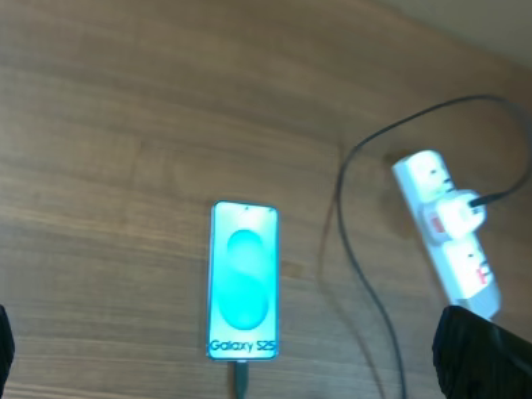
Which of the phone or the white adapter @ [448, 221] would a right-to-left scan of the image pass over first?
Answer: the white adapter
In the horizontal range covered by the white adapter and the phone, is the white adapter at the right or left end?
Answer: right
